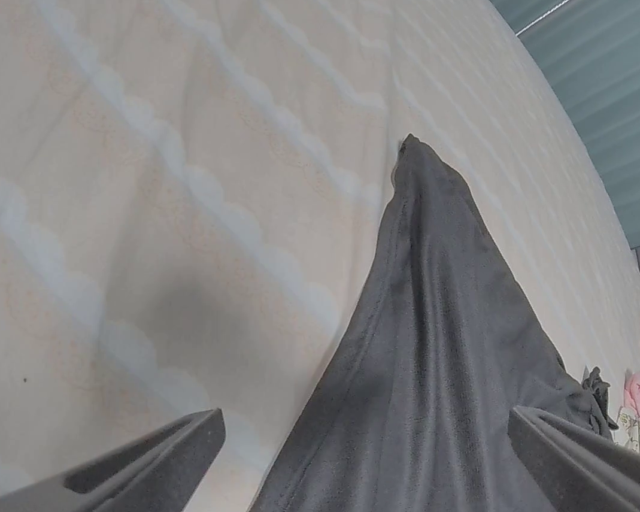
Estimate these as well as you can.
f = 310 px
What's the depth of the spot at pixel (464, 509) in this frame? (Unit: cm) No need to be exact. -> Approx. 17 cm.
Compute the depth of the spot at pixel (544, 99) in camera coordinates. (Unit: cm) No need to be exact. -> Approx. 66 cm.
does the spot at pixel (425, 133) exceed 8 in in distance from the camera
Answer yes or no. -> Yes.
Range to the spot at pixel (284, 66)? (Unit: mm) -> Approx. 206 mm.
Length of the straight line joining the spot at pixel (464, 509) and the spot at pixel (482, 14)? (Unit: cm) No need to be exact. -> Approx. 98 cm.
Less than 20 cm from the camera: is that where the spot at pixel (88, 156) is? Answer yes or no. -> Yes.
